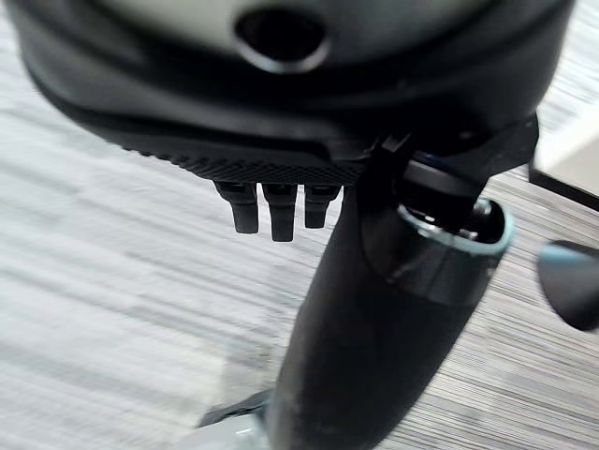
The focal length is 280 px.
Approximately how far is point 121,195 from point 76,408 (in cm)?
37.2

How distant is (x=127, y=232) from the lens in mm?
544

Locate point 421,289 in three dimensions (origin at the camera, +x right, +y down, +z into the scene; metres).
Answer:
(0.021, 0.010, 0.055)

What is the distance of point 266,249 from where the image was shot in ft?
1.957

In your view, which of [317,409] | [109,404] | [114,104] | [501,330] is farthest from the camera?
[501,330]

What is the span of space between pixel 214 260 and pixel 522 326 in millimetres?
736

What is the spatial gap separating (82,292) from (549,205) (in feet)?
3.822

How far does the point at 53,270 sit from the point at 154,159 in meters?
0.271

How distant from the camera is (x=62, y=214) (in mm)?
529

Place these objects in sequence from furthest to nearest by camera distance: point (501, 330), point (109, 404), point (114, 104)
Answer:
point (501, 330) → point (109, 404) → point (114, 104)

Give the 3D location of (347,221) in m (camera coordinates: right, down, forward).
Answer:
(0.008, -0.003, 0.063)

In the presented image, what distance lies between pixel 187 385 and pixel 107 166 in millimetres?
451

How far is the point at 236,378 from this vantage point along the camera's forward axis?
51.4cm

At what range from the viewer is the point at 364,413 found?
0.071m

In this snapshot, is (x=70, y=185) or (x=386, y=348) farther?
(x=70, y=185)

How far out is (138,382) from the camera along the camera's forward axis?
0.480 m

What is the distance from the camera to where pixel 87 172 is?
56.0 centimetres

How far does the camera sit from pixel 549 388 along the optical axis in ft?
2.158

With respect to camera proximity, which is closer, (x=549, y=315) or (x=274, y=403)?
(x=274, y=403)

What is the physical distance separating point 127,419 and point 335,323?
57.4 centimetres

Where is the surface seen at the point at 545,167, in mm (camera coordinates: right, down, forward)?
(698, -209, 852)

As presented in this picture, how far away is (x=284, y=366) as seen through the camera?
85 millimetres

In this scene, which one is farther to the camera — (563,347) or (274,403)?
(563,347)
